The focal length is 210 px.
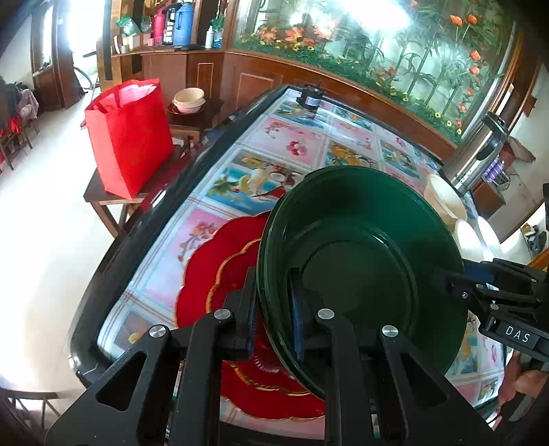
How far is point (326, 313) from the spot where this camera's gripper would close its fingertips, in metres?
0.056

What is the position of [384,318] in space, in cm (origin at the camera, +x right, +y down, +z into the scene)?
(9.7, 8.0, 15.1)

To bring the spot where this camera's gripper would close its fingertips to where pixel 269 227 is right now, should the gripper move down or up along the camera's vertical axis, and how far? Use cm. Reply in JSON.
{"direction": "up", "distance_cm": 3.3}

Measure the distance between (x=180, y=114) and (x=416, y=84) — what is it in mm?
1378

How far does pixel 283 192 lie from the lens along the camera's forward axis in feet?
0.994

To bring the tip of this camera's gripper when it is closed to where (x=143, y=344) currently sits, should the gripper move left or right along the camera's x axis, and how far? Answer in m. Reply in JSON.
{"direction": "left", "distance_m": 0.047}

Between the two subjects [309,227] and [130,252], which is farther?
[130,252]

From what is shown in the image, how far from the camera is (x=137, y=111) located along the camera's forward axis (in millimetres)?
376

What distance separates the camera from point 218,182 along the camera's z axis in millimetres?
288

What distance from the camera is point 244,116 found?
402 mm

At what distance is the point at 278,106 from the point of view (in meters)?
0.476

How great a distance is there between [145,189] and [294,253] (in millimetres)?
573

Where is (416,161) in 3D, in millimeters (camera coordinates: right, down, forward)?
(426, -188, 499)

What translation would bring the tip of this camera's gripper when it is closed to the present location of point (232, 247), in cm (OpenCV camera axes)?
(-3.7, -1.4, 6.9)

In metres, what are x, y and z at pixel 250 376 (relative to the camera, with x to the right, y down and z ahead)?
(-0.016, 0.112, 0.128)

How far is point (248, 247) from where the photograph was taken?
20.7 cm

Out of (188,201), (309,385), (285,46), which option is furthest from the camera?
(285,46)

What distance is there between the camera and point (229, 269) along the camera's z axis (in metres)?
0.191

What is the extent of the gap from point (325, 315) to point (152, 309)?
0.175 meters

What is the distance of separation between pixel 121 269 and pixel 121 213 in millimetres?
839

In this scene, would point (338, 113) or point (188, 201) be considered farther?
point (338, 113)

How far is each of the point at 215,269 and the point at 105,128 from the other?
1.482ft

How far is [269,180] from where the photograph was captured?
1.019 feet

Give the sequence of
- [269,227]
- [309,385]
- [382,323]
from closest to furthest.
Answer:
[309,385] < [269,227] < [382,323]

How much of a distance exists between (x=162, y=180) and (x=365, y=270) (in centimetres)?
28.2

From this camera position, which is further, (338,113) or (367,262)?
(338,113)

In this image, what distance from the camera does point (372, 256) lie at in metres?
0.181
